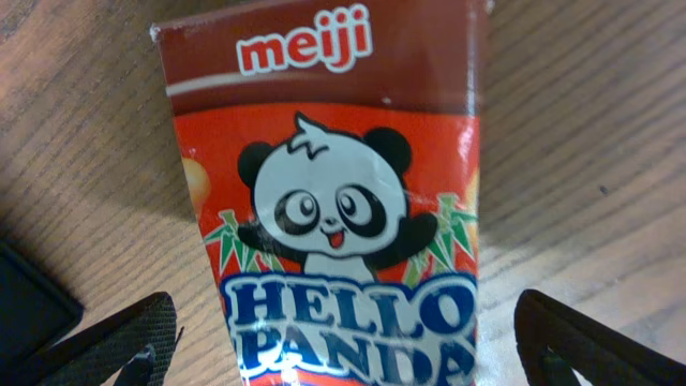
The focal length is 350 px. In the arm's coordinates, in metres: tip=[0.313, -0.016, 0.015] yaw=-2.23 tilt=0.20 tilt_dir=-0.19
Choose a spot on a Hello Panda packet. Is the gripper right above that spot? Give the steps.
Hello Panda packet: at (323, 90)
Going straight down, the gripper lands at: (339, 319)
Offset right in the picture: about -0.001 m
Offset up in the picture: about 0.060 m
Picture right, in the arm's axes = (cos(yaw), sin(yaw)) = (cos(-2.23), sin(-2.23)) = (-0.612, -0.790)
Picture up, in the arm's axes = (-sin(yaw), cos(yaw)) = (0.790, -0.612)
Move = offset right * picture right + offset up * picture up = -0.001 * (-0.612, -0.790) + 0.060 * (0.790, -0.612) = (0.048, -0.036) m
Target = tip + move = (0.313, -0.016) + (0.048, -0.036) = (0.361, -0.052) m
Distance to move = sqrt(0.048^2 + (-0.036)^2) = 0.060 m
Lined up (within 0.02 m)? 0.060 >= 0.02, so no
